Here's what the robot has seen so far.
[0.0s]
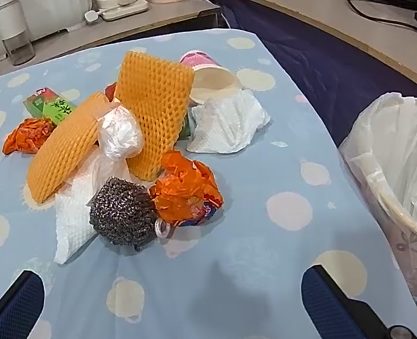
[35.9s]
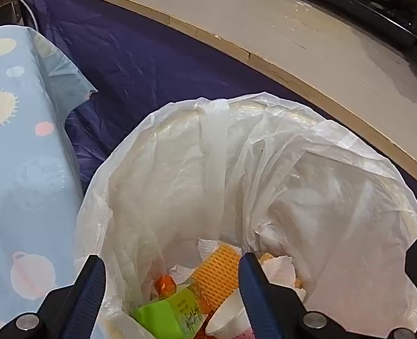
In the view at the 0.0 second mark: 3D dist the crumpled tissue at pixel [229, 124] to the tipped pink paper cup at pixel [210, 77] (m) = 0.072
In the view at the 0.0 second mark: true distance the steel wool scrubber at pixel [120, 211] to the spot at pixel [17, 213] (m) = 0.155
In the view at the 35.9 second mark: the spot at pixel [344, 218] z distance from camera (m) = 0.282
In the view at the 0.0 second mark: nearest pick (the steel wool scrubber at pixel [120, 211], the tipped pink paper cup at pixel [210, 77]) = steel wool scrubber
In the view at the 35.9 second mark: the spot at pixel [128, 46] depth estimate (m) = 0.562
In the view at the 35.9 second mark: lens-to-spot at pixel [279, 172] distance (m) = 0.310
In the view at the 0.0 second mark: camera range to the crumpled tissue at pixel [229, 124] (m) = 0.370
